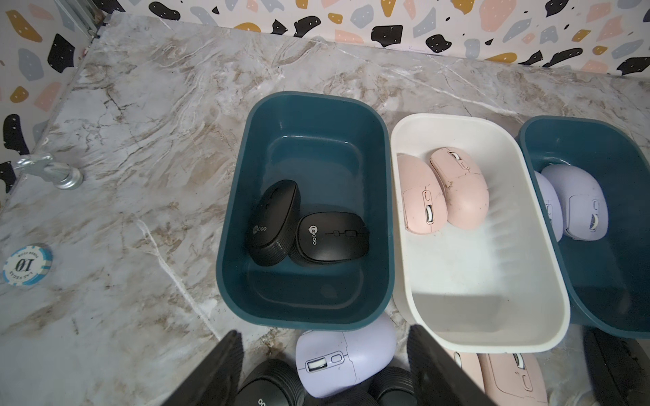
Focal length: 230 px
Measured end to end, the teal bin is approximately 240 mm.
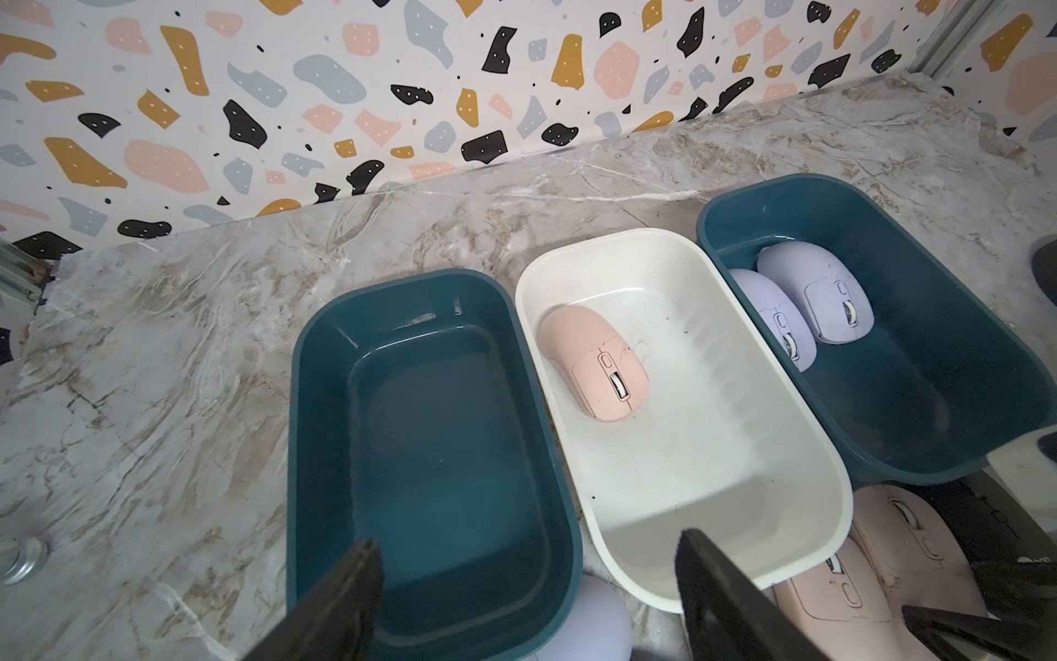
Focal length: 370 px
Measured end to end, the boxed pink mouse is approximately 106 mm.
